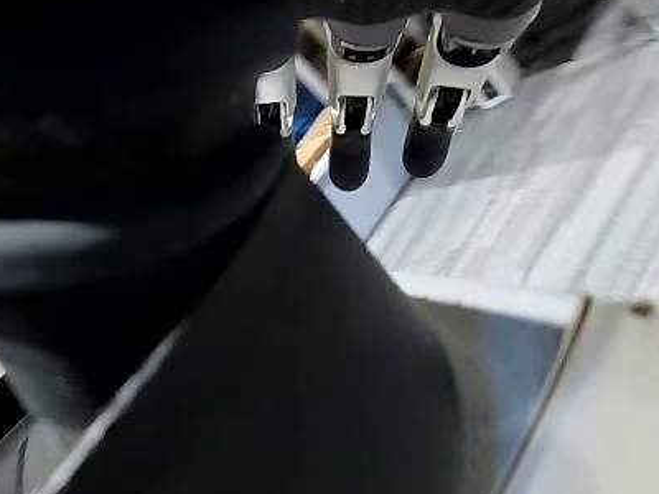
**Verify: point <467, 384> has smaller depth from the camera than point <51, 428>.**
no

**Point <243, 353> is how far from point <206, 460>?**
The distance from point <206, 460> to point <243, 353> is 1.3 cm.

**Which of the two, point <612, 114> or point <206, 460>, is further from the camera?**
Checking point <612, 114> against point <206, 460>, the farther from the camera turns out to be point <612, 114>.

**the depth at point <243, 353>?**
Point <243, 353> lies at roughly 6.2 cm from the camera.

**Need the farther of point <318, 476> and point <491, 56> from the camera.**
Out of point <318, 476> and point <491, 56>, the one further from the camera is point <491, 56>.

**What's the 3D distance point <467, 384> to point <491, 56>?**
distance from point <467, 384> to point <491, 56> is roughly 8.3 cm

